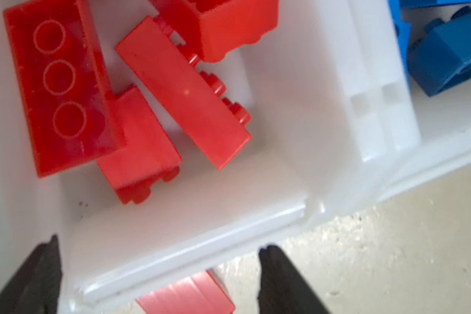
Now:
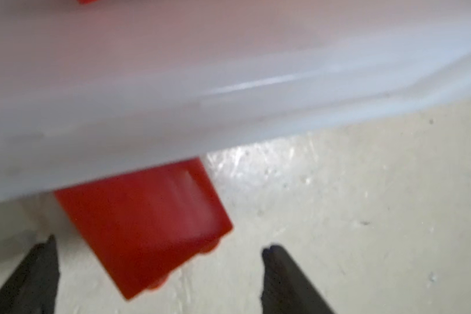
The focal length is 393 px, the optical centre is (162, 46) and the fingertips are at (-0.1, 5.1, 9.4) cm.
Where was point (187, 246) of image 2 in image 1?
out of view
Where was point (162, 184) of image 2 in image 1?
[193, 286]
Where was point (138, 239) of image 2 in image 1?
out of view
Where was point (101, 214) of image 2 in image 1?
[162, 309]
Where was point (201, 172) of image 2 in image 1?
[215, 276]
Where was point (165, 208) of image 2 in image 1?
[197, 300]
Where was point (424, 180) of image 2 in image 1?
[369, 258]
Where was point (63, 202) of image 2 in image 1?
[141, 305]
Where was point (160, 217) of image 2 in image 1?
[195, 305]
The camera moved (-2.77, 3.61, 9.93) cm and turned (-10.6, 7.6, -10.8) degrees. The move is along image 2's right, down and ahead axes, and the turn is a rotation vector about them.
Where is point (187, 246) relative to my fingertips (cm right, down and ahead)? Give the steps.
In image 1: out of view, so can't triangulate
Estimated depth: about 9.7 cm
Right of the camera: about 0.6 cm
Down from the camera: about 4.6 cm
Offset = (right, down, depth) - fingertips = (0.6, 4.6, 9.7) - (-0.1, 5.1, 9.4) = (0.7, -0.5, 0.3) cm
Would closing now pinch that exact spot? yes
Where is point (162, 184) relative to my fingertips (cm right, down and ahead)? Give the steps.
In image 1: (193, 286)
Lens distortion: small
With the camera's turn undone = (193, 286) rotated by (10.6, -7.6, 10.8) degrees = (105, 193)
Parallax in x = 105 - 162 = -57 px
Pixels from centre = 105 - 162 = -57 px
Depth = (focal length * move right - pixels from centre * move ahead) / parallax = (393 * (-2.77) - (-57) * 9.93) / (-57) = (-1088.61 - (-566.01)) / (-57) = -522.6 / (-57) = 9.2 cm
Right of the camera: about 0.0 cm
Down from the camera: about 3.0 cm
Offset = (right, down, depth) - fingertips = (0.0, 3.0, 9.2) - (-0.1, 5.1, 9.4) = (0.1, -2.1, -0.2) cm
Would closing now pinch that exact spot? no
